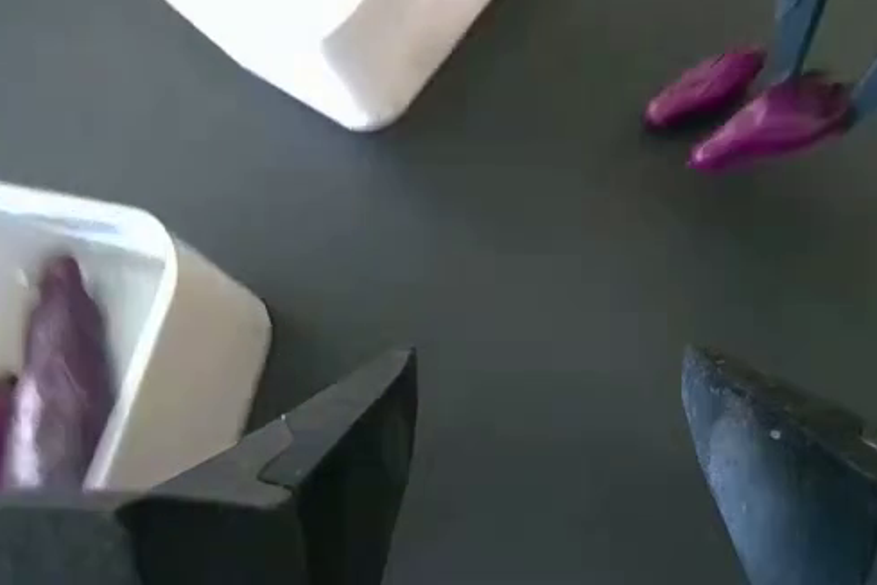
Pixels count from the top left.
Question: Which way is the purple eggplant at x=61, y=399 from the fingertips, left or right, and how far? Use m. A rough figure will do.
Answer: 0.20 m to the left, more or less.

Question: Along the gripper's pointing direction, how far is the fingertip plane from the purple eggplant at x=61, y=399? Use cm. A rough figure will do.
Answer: 11 cm from the fingertips.

